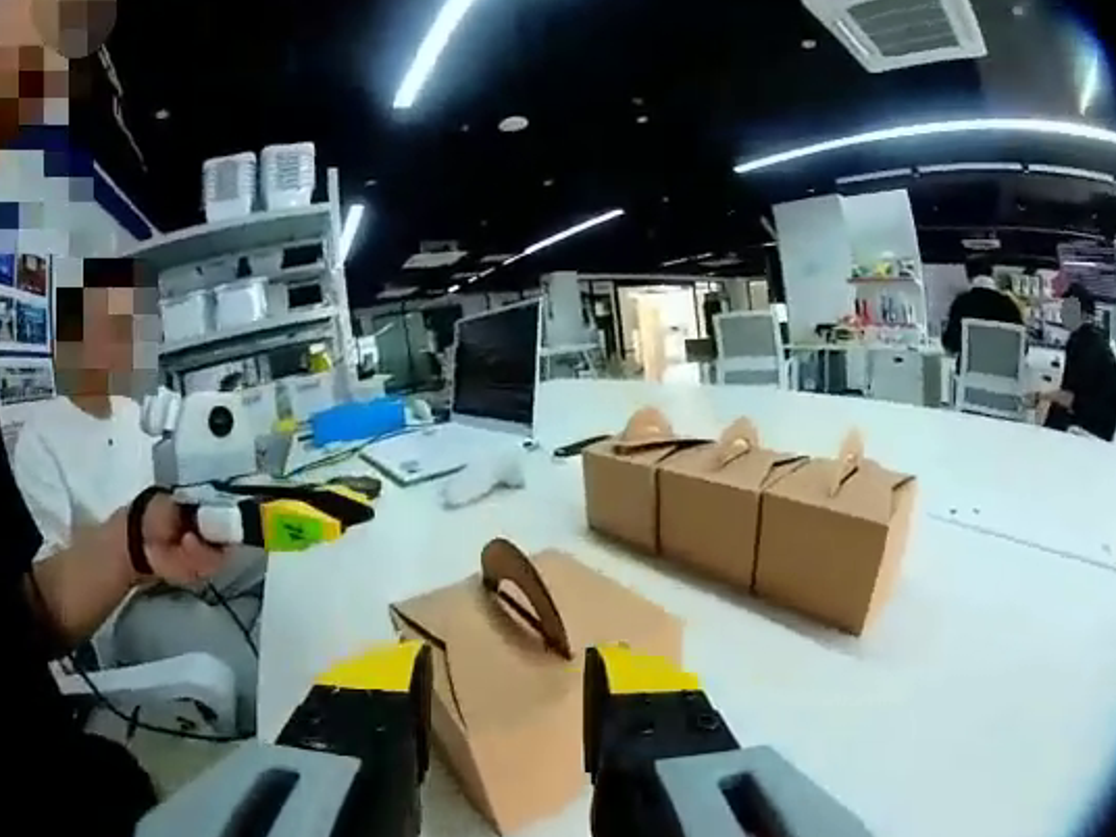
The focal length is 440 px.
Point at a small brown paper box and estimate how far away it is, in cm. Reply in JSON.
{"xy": [713, 486], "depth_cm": 28.9}
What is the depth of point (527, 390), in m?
0.759
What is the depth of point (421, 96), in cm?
211.6
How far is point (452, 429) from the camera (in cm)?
96.2
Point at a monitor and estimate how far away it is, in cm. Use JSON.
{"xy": [494, 375], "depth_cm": 85.9}
